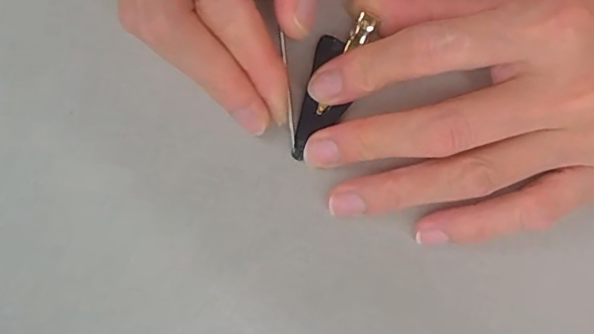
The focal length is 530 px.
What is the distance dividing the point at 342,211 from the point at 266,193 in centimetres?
3.1

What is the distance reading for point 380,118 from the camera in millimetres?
185

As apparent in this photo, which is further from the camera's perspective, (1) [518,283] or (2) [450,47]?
(1) [518,283]

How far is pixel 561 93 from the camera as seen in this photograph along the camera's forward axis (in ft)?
0.544

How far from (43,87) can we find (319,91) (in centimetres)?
11.0

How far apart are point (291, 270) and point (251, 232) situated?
21 mm

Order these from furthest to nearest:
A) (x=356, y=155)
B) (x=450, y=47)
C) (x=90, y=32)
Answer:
(x=90, y=32) > (x=356, y=155) > (x=450, y=47)

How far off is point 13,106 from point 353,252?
143 mm

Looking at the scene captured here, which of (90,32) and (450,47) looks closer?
(450,47)

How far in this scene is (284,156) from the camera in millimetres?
205

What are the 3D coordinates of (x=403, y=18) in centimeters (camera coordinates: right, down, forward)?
(4.1, -5.6, 19.8)

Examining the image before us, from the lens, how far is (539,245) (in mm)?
193

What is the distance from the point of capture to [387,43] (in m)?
0.180

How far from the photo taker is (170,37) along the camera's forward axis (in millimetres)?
169

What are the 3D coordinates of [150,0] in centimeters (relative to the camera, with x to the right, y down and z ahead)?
(-4.5, -5.2, 16.6)

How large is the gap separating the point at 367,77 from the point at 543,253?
9.2cm

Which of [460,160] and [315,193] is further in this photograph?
[315,193]

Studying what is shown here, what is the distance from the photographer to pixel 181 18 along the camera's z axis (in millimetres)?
167

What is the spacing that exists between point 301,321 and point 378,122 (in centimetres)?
7.7

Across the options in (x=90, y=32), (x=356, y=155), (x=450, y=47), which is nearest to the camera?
(x=450, y=47)

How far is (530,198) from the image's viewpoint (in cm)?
17.8

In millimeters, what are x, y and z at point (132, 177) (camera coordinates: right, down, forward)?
(-62, 4, 205)

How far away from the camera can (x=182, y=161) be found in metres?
0.205
